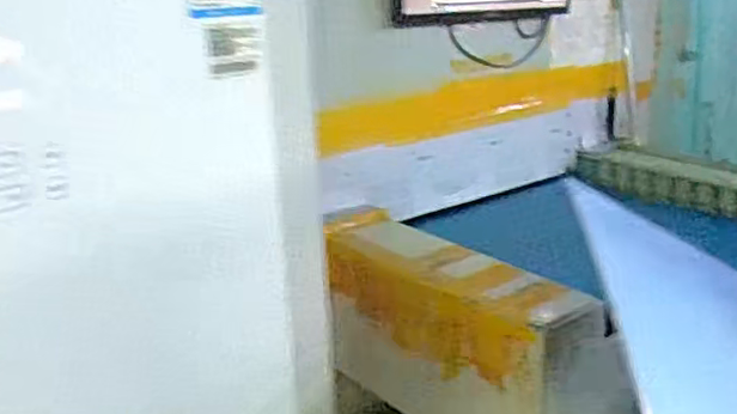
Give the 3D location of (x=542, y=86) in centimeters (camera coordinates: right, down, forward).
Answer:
(41.0, -28.3, 166.1)

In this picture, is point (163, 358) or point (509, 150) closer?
point (163, 358)

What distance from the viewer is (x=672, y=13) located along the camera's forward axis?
1920mm

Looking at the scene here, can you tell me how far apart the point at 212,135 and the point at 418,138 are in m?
0.86

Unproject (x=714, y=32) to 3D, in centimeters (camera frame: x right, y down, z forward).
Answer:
(104.2, -52.5, 206.5)

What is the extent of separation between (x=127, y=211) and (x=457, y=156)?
100.8cm

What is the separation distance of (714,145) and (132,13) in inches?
81.26

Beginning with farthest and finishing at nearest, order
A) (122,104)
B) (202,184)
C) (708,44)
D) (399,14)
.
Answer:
(708,44) > (399,14) > (202,184) > (122,104)

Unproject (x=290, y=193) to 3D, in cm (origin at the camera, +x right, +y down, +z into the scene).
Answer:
(-7.2, -1.4, 71.0)

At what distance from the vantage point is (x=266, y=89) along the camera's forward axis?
2.188 ft

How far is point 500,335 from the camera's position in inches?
39.30

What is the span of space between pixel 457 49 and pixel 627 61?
1.831ft

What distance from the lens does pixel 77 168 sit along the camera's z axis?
593 millimetres

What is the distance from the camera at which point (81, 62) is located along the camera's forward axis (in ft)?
1.88

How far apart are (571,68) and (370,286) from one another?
0.80m

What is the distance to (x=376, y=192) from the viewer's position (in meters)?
1.44

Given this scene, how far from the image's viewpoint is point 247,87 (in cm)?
65.5

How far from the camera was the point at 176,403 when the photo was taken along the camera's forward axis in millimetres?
725

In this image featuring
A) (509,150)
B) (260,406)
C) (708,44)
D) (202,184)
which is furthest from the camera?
(708,44)

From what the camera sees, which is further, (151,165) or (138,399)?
(138,399)

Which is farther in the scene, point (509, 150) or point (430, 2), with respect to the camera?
point (509, 150)

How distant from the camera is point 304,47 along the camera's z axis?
0.69 meters
